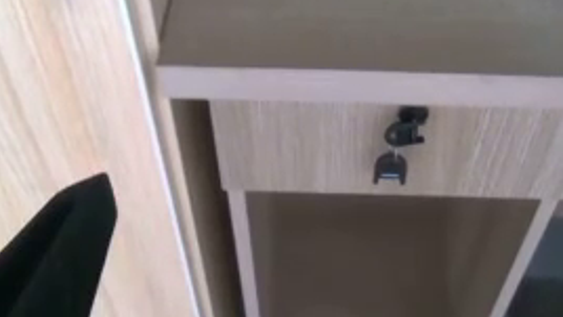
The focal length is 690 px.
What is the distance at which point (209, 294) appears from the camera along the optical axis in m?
0.66

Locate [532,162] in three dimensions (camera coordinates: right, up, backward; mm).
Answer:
(193, -4, -527)

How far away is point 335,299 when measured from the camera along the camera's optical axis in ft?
3.13

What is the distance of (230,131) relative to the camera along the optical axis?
509 mm

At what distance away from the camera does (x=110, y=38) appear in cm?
43.1

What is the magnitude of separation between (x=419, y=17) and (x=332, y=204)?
1.965 ft

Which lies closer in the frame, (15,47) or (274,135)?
(15,47)

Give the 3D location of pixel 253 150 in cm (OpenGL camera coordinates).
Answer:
(-2.0, 0.5, -52.2)

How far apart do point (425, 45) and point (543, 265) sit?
0.80 metres

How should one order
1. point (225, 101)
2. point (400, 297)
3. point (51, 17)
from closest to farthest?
point (51, 17), point (225, 101), point (400, 297)

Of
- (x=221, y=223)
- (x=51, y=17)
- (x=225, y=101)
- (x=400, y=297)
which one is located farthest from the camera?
(x=400, y=297)

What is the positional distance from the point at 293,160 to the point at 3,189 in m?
0.22

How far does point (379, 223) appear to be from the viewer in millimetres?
1042

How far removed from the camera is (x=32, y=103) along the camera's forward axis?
470mm

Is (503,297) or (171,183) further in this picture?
(503,297)

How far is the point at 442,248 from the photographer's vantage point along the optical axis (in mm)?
1003

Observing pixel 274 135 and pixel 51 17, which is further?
pixel 274 135

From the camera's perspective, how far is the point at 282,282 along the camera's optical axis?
97.3 cm

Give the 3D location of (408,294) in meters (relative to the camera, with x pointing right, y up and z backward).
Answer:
(0.180, -0.193, -0.959)

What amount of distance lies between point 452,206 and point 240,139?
1.705 ft

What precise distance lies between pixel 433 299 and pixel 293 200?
0.26m

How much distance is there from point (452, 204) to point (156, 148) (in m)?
0.56

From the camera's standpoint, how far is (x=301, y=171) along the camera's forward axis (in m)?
0.54
